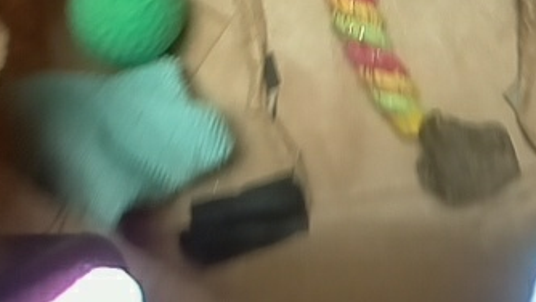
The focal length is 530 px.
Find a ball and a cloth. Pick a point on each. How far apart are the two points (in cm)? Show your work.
Ball: pixel (127, 7), depth ≈ 18.9 cm
Cloth: pixel (132, 137), depth ≈ 19.3 cm
Gap in the image plane ≈ 4.7 cm
Depth gap = 19.3 - 18.9 = 0.4 cm
Distance = sqrt(gap in the image plane^2 + depth gap^2) = sqrt(4.7^2 + 0.4^2) = 4.7 cm
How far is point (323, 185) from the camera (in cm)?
21.9
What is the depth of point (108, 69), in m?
0.211
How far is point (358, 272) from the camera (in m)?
0.214
